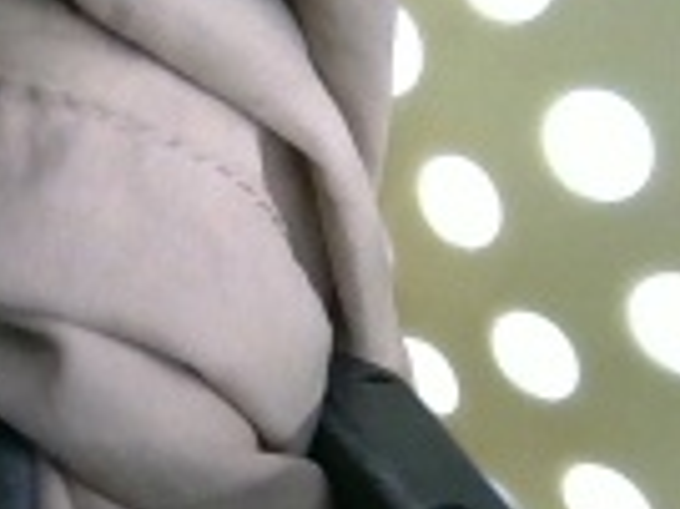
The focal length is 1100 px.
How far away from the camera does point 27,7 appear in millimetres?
76

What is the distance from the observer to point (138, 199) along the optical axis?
7.7 cm

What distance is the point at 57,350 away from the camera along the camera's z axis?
0.248 feet

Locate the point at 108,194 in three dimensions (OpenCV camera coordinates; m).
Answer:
(-0.016, -0.004, 0.076)

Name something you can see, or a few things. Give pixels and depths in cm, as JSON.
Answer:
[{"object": "beige cloth", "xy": [143, 314], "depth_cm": 7.7}]

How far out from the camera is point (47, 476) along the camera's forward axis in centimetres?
7.8

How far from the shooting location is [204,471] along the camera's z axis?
7.9 centimetres

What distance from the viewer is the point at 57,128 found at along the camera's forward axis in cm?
7.5

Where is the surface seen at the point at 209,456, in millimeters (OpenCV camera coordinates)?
(-9, 15, 79)

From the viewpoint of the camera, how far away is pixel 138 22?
0.077 metres

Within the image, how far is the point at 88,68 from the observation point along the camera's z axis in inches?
3.02
